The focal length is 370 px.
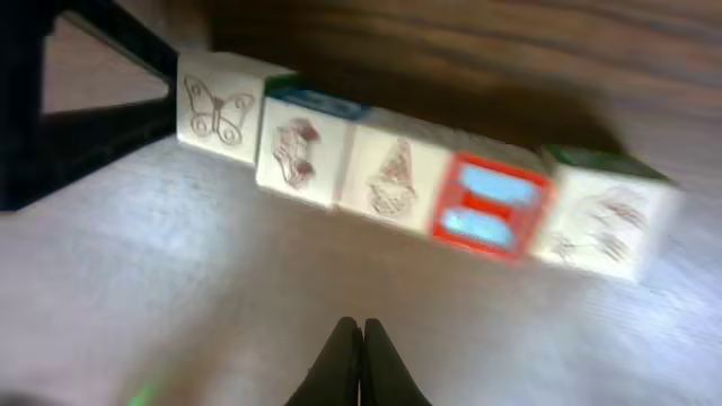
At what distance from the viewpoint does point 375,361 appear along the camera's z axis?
6.9 cm

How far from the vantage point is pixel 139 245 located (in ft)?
0.629

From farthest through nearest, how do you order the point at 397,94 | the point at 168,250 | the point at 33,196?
the point at 168,250 > the point at 397,94 > the point at 33,196

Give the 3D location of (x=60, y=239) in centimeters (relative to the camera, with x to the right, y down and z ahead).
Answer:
(-16.9, 2.1, 20.6)

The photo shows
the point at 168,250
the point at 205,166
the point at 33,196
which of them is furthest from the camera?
the point at 168,250

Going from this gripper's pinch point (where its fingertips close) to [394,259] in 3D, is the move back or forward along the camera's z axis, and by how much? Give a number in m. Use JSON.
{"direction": "forward", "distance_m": 0.063}

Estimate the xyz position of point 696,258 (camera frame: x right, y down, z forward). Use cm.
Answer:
(11.9, 2.0, 12.7)

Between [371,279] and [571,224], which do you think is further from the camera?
[371,279]

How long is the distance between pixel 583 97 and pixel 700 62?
0.099 ft

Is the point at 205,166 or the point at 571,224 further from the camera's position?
the point at 205,166

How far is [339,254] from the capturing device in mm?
163

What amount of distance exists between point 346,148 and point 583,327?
0.402ft

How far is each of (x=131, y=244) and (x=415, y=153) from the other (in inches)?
6.54

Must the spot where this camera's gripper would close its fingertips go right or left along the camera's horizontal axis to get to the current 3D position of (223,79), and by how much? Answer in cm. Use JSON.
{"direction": "left", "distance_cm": 4.1}

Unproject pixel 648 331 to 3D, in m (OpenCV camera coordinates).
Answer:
(0.114, 0.051, 0.142)

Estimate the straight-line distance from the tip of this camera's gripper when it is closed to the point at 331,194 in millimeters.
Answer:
45

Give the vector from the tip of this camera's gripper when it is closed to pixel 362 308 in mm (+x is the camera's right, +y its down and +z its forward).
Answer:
(2, 15, 77)

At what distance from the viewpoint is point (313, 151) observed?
11.4cm

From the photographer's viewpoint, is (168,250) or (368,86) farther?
(168,250)

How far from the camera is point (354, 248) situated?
16.0 centimetres

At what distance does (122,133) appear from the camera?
0.114 m

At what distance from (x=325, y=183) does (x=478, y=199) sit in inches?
1.86

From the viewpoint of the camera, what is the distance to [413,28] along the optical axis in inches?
4.78

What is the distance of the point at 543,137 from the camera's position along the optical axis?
124mm

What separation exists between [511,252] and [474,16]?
0.246 ft

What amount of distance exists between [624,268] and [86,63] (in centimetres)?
21.6

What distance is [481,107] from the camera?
0.126 meters
